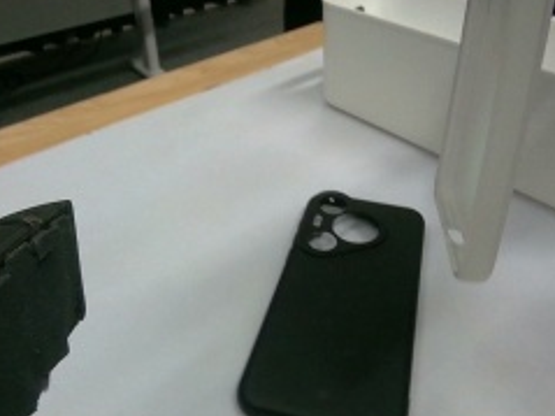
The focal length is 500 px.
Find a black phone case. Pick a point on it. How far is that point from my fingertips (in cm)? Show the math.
Where the fingertips would meet: pixel (326, 234), depth ≈ 11.2 cm
Black phone case: pixel (335, 314), depth ≈ 26.2 cm
Forward = object depth − fingertip depth = 26.2 − 11.2 = 15.0 cm
Right of the fingertips ≈ 1.9 cm
Down from the fingertips ≈ 5.1 cm
Distance = √(forward² + right² + down²) = √(15.0² + 1.9² + 5.1²) = 16.0 cm
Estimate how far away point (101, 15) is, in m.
1.659
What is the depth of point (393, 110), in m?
0.397
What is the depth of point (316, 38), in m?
0.624
